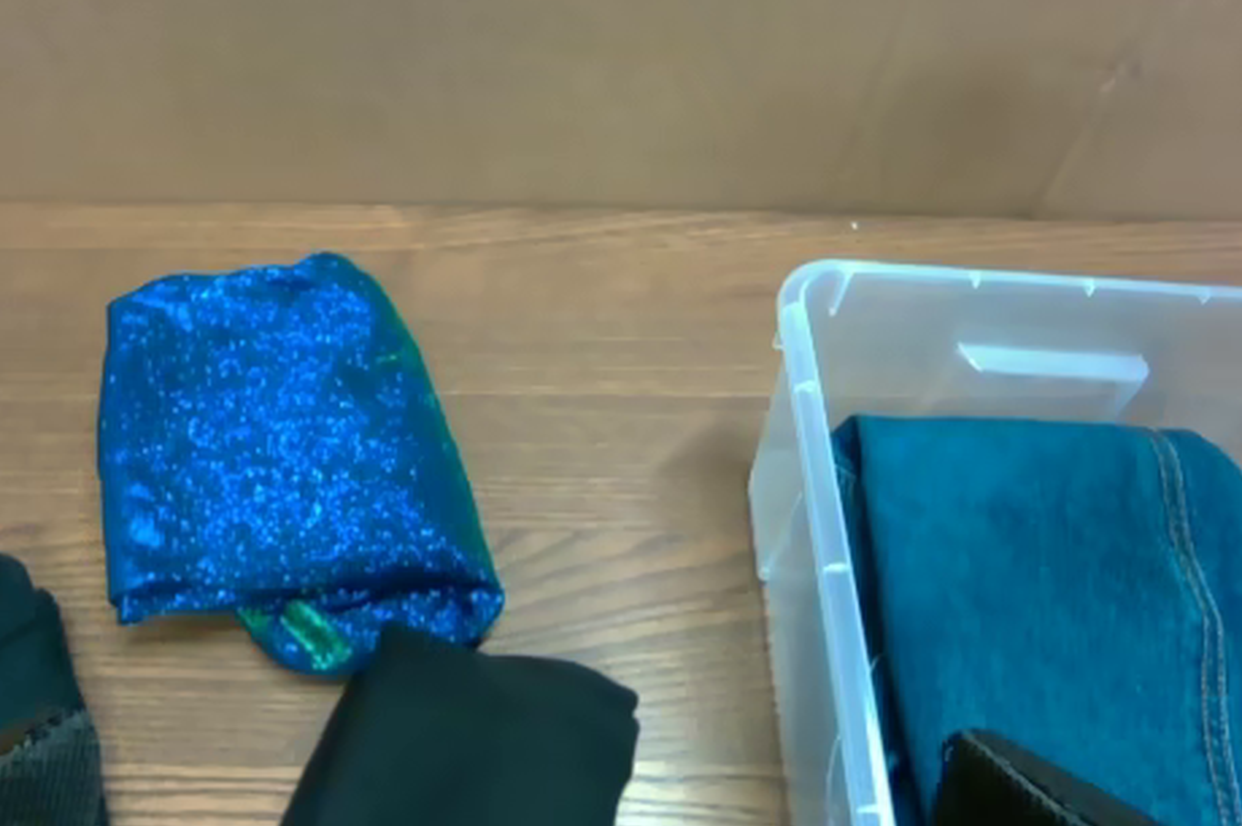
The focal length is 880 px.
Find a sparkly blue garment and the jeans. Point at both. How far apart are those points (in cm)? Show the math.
Sparkly blue garment: at (290, 519), depth ≈ 39.6 cm
Jeans: at (1065, 565), depth ≈ 36.6 cm
Gap across the image ≈ 33.3 cm
Depth gap = 39.6 − 36.6 = 3.0 cm
Straight-line distance = √(gap across the image² + depth gap²) = √(33.3² + 3.0²) = 33.4 cm
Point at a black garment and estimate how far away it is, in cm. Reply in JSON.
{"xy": [446, 821], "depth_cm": 33.1}
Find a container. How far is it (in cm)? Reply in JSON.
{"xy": [1240, 365], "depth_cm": 40.0}
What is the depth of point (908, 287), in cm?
38.4
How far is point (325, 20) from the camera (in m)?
0.497
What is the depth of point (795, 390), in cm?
34.8
